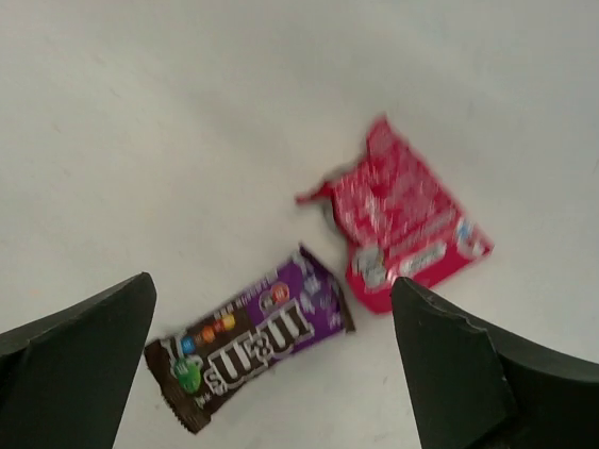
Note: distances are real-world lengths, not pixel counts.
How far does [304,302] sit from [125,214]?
0.135m

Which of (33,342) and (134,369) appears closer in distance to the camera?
(33,342)

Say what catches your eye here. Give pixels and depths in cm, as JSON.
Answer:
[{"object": "candy pack", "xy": [252, 346], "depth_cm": 23.9}, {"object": "pink packet", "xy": [406, 223], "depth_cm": 24.7}]

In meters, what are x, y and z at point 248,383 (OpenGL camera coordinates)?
(-0.033, -0.103, -0.264)

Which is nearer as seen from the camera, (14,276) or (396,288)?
(396,288)

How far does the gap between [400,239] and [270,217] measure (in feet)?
0.269

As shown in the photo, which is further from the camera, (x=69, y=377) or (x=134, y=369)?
(x=134, y=369)

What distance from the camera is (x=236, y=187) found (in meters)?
0.270

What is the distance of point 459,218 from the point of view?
0.251m

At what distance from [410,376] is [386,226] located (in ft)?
0.419

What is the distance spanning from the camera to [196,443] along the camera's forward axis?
0.871ft

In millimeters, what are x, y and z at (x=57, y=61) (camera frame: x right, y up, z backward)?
(-166, 112, -283)

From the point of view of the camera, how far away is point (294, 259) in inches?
10.00

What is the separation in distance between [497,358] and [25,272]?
303 mm

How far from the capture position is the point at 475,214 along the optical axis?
0.258m

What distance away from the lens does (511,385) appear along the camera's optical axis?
7.1 centimetres

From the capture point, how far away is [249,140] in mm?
271

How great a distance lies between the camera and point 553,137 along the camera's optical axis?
25.7cm
